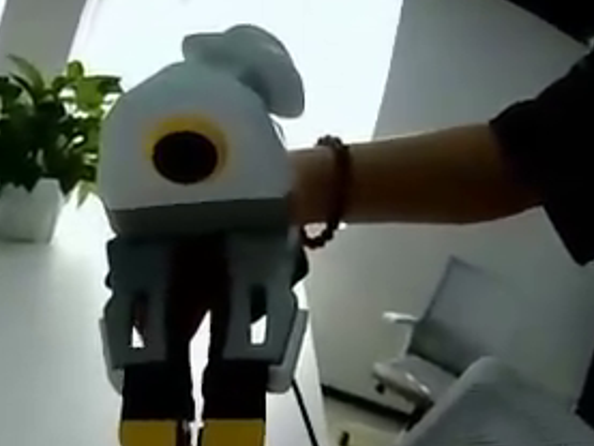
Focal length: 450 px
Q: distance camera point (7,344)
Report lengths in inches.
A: 14.2 in.
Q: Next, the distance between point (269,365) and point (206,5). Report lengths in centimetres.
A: 276.2 cm.
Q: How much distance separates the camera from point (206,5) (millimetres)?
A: 2501 mm.
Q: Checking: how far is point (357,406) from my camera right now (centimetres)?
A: 239.0 cm.
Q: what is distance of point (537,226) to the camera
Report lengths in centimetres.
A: 245.7 cm.
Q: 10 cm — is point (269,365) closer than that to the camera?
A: No.
